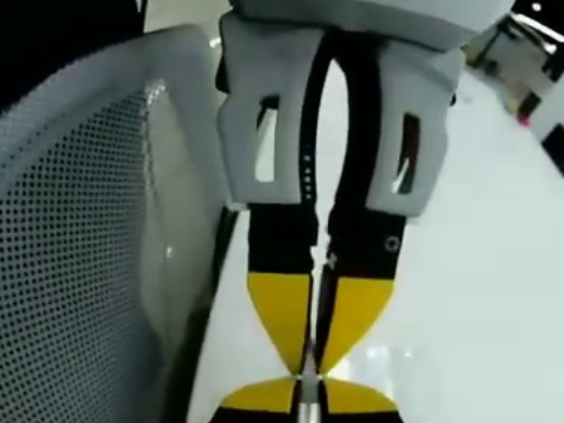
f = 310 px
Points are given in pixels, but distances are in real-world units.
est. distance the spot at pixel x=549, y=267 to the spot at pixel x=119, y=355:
663 mm.
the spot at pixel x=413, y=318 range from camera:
271 mm.
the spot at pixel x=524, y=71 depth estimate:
3356 mm.
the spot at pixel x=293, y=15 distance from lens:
78 mm.
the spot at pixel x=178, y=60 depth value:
207 mm.
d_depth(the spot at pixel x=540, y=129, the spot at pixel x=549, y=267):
1653 mm.
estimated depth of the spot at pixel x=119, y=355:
180 mm.
